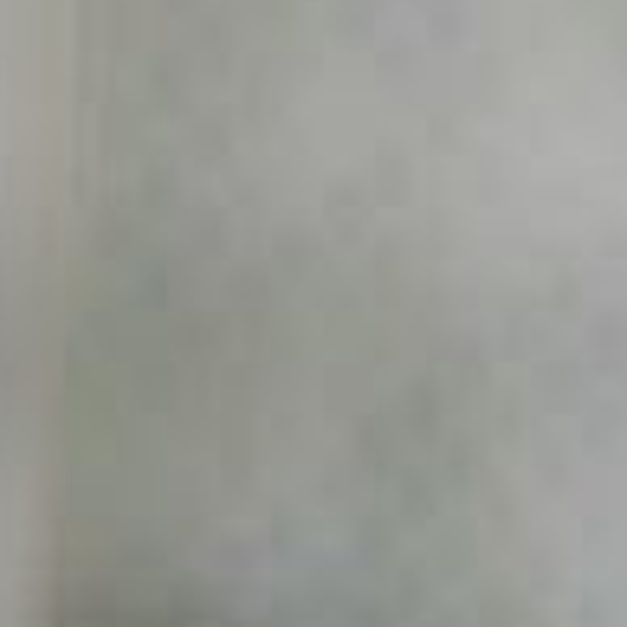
Tell me how far into the scene the point at x=423, y=229 sits, measured from the camera. [meters] Just the number.
0.131
Determine the distance from the point at x=74, y=216 to the point at x=145, y=572. [meters] Just the number.
0.027
Please estimate how far the point at x=281, y=442 lies from the point at x=423, y=229. [meters] Just the number.
0.024
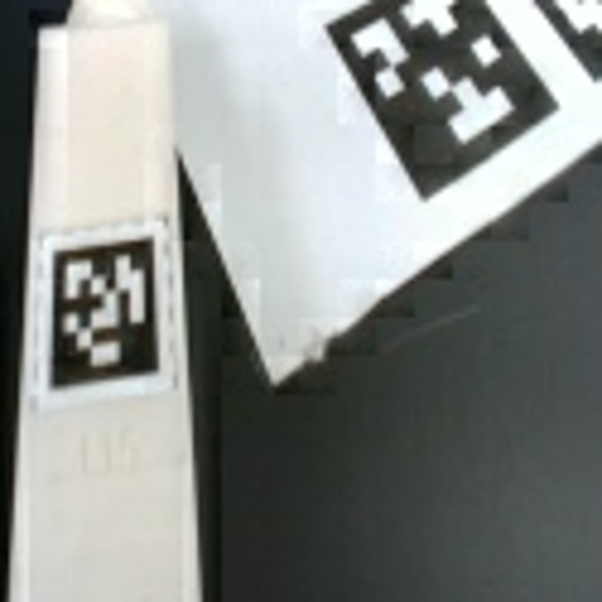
Tell me how far into the scene the point at x=55, y=40 sits, measured from the camera. [meters] Just the number.
0.171
Determine the distance from the point at x=565, y=262 to the point at x=406, y=527. [meters] Just the number.
0.064
Please estimate how far the point at x=286, y=565 lies from the point at x=89, y=325. [meters] Just the number.
0.050
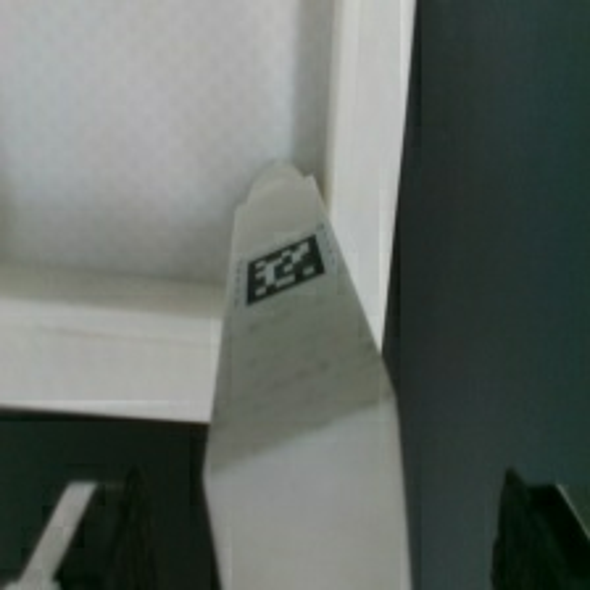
Tell me how far into the scene the point at x=459, y=285 sits, measured from the camera. [meters] Just the number.
0.212
Determine the distance from the point at x=459, y=285 to the point at x=504, y=35. [meters] Just the number.
0.069
Please estimate how far the point at x=422, y=188 lies from the point at x=404, y=146. [meters] Just the number.
0.015
